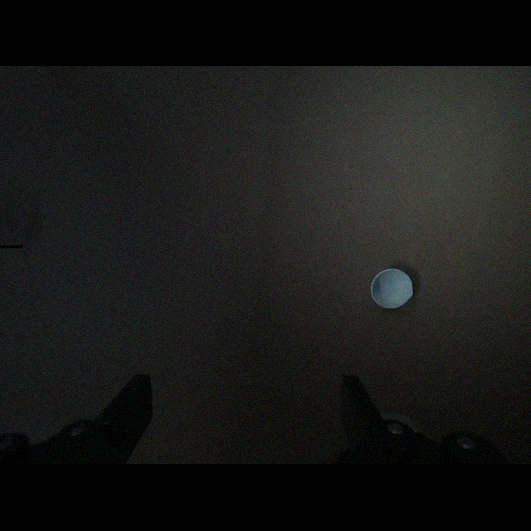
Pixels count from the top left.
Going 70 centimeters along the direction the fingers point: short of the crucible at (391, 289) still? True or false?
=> false
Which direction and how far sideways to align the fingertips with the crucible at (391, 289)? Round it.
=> 21 centimeters right
